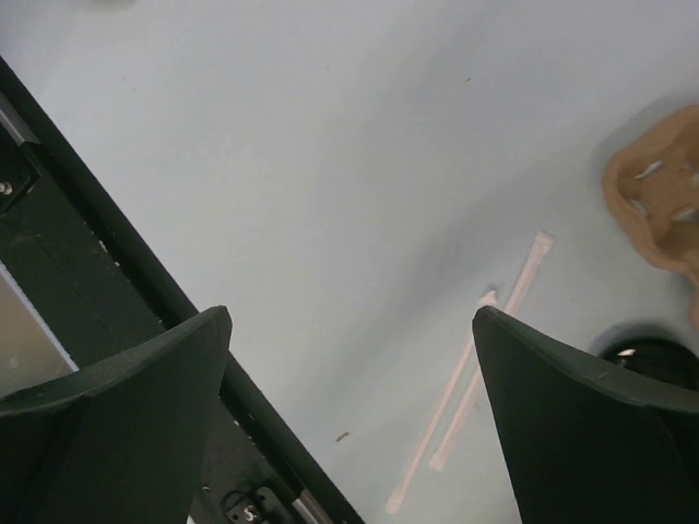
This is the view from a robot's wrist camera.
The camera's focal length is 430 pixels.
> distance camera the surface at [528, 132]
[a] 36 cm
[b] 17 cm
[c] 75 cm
[a] 36 cm
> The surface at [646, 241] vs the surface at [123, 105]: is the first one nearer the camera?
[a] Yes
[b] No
[a] Yes
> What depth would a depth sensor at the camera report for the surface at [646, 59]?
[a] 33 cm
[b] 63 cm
[a] 33 cm
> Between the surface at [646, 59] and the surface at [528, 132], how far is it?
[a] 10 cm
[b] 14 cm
[a] 10 cm
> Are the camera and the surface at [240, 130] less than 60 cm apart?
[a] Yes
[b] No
[a] Yes
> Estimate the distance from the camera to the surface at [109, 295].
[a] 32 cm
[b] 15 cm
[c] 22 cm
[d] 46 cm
[d] 46 cm
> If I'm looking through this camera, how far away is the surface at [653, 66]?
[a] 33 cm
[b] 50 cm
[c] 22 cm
[a] 33 cm
